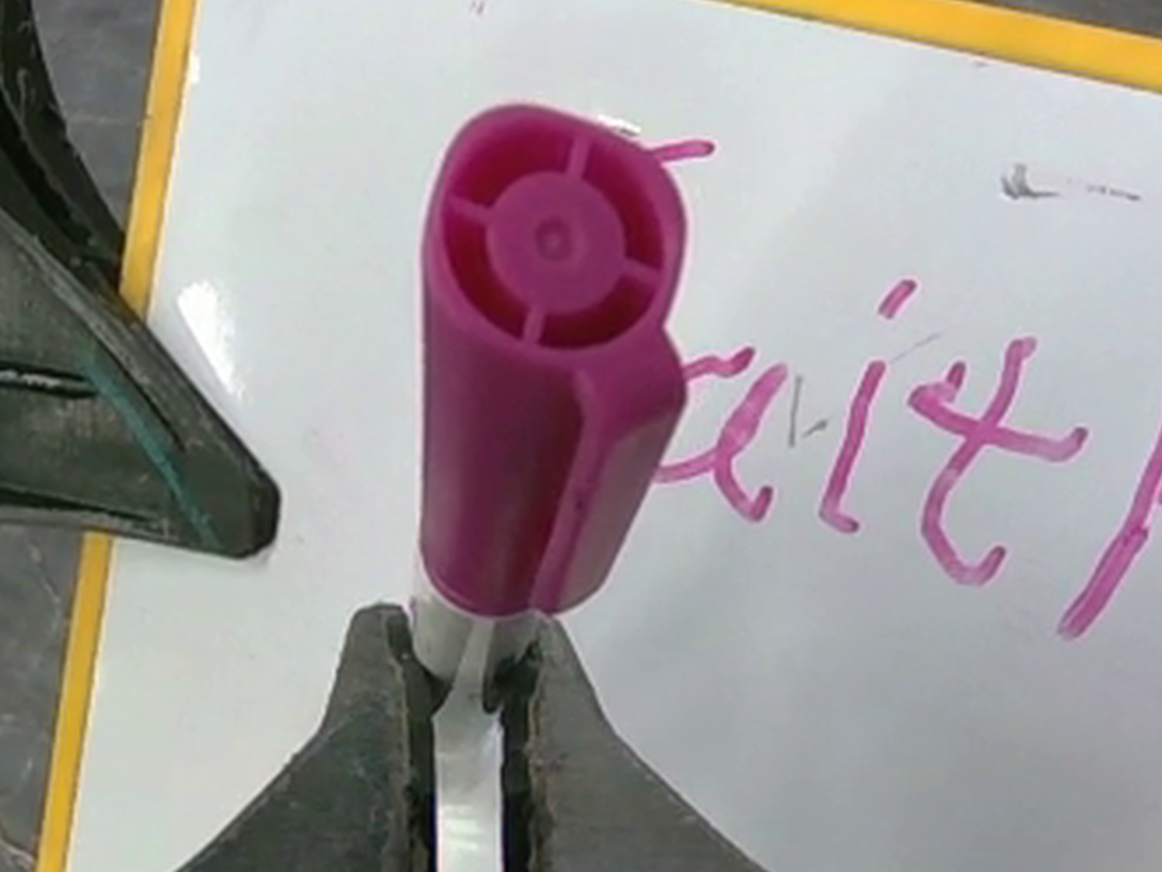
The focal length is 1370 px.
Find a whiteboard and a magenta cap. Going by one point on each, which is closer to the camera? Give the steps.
Whiteboard: pixel (1135, 516), depth ≈ 16.9 cm
Magenta cap: pixel (558, 222), depth ≈ 6.4 cm
Comparison: 6.4 < 16.9
Answer: magenta cap
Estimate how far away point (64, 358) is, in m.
0.22
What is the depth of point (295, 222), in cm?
21.1
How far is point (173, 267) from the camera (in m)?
0.22
